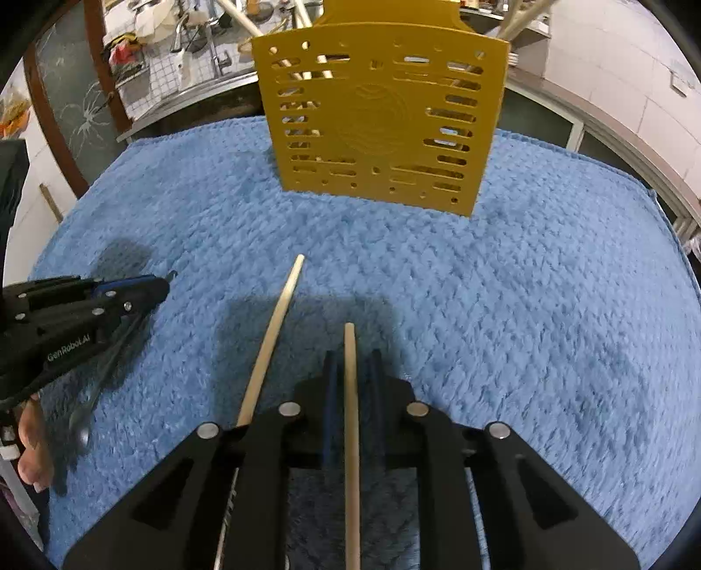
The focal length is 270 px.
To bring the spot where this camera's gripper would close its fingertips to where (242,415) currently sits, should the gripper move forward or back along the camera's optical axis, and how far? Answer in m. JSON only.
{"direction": "back", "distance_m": 0.020}

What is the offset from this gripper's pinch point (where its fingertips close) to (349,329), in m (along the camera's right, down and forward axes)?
(-0.002, -0.016, 0.006)

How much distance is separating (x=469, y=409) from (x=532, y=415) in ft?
0.120

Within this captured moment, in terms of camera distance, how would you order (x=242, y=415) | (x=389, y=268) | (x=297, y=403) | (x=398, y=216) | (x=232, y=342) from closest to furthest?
(x=297, y=403)
(x=242, y=415)
(x=232, y=342)
(x=389, y=268)
(x=398, y=216)

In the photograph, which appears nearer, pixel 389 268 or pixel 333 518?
pixel 333 518

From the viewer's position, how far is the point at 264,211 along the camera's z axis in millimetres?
195

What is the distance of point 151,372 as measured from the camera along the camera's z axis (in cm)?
12.5

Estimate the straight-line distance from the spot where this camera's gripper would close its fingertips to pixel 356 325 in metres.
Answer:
0.019

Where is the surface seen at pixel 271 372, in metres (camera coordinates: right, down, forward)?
(-0.039, 0.041, 0.125)

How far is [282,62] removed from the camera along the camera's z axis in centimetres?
11.9

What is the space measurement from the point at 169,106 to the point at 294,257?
0.996 metres

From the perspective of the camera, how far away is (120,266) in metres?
0.177

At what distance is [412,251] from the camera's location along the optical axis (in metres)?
0.164

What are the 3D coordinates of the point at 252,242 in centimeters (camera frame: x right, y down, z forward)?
(-6.8, -3.2, 17.6)

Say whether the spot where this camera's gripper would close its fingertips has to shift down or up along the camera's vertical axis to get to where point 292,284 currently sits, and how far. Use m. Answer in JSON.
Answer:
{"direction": "up", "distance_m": 0.039}

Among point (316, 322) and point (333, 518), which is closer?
point (333, 518)

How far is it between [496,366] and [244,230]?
18.5 centimetres

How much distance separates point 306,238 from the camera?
0.175 meters

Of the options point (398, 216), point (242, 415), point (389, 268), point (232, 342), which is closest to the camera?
point (242, 415)

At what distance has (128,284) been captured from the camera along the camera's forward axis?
0.123 m

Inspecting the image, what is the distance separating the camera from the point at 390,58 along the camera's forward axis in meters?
0.106

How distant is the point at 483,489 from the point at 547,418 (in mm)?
80

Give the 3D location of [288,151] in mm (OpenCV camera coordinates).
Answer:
(-46, -101, 177)

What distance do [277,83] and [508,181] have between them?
213mm

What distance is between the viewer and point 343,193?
198 mm

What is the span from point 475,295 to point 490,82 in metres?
0.125

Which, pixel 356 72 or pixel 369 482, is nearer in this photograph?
pixel 369 482
